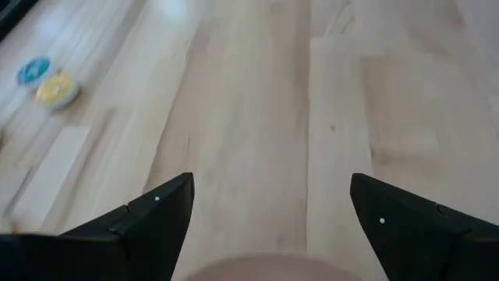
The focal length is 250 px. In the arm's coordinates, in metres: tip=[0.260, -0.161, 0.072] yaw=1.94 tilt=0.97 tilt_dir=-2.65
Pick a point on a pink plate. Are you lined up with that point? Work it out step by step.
Pink plate: at (257, 268)
Spot straight below the gripper: (286, 234)
Offset right in the image ≈ -0.020 m
Offset up in the image ≈ -0.020 m
Image right, in the arm's axes = (cos(yaw), sin(yaw)) = (cos(1.94), sin(1.94)) = (-0.361, 0.933)
Image up, in the arm's axes = (-sin(yaw), cos(yaw)) = (-0.933, -0.361)
Move = offset right × image right + offset up × image up = -0.020 × (-0.361, 0.933) + (-0.020) × (-0.933, -0.361) = (0.026, -0.011) m
Goal = tip + move = (0.260, -0.161) + (0.026, -0.011) = (0.286, -0.172) m
Distance to move = √(0.026² + (-0.011)²) = 0.028 m
Lined up (within 0.02 m)? 0.028 ≥ 0.02, so no
